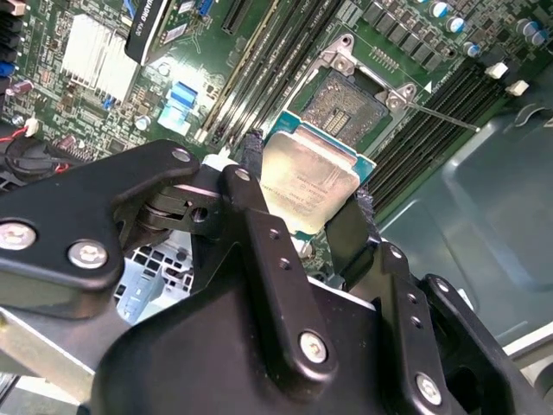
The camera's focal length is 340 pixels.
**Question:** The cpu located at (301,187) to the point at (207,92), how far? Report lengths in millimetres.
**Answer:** 135 millimetres

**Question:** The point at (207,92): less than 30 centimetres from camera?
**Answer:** yes

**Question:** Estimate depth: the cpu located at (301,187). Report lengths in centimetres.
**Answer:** 14.6 centimetres

